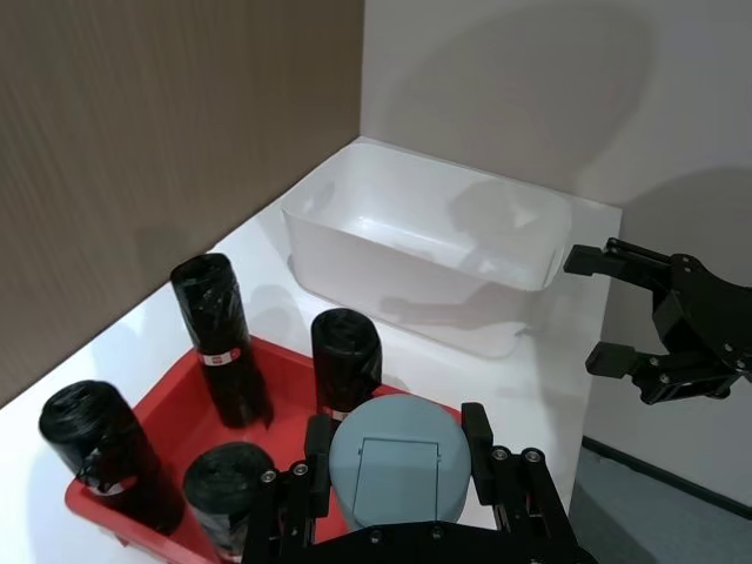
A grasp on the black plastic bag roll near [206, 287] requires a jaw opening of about 1.6 in.
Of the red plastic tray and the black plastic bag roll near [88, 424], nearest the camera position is the black plastic bag roll.
